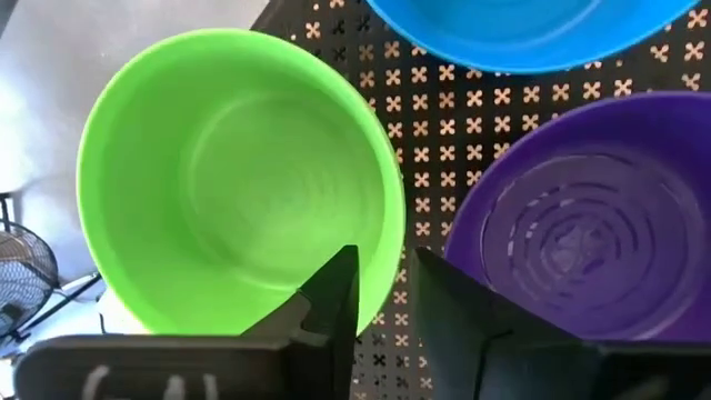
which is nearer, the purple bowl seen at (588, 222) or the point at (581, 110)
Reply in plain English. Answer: the point at (581, 110)
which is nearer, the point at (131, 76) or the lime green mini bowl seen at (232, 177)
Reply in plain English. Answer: the point at (131, 76)
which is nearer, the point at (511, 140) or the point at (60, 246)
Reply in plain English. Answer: the point at (511, 140)
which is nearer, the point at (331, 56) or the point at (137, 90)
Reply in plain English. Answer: the point at (137, 90)
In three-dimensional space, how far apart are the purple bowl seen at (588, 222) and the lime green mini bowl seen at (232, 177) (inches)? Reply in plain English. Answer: The distance is about 6.4in.
